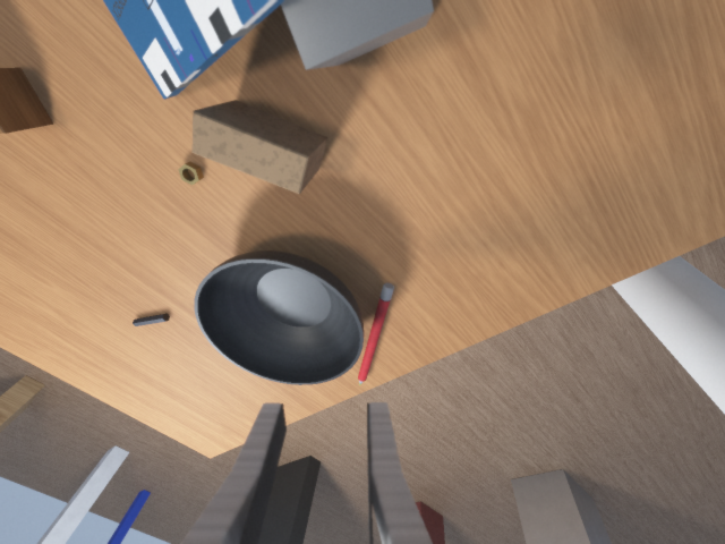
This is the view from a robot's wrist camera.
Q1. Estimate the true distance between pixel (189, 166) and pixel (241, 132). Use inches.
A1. 3.2 in

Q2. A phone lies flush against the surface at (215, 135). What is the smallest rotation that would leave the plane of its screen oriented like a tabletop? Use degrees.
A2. 0 deg

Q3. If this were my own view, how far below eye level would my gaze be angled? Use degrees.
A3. 55 deg

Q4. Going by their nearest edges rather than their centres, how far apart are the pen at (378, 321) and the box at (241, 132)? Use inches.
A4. 4.0 in

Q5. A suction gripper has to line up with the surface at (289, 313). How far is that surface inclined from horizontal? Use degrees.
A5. 0 deg

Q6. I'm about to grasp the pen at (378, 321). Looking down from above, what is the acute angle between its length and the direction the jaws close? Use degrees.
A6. 80 deg

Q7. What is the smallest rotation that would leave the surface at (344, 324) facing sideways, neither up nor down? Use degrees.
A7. 53 deg

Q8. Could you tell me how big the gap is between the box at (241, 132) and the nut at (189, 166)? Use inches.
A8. 1.4 in

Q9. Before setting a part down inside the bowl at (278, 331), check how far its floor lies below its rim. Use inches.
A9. 1.5 in

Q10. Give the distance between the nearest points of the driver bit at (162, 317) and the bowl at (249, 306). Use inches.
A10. 3.0 in

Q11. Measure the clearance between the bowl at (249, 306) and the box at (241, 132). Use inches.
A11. 2.0 in

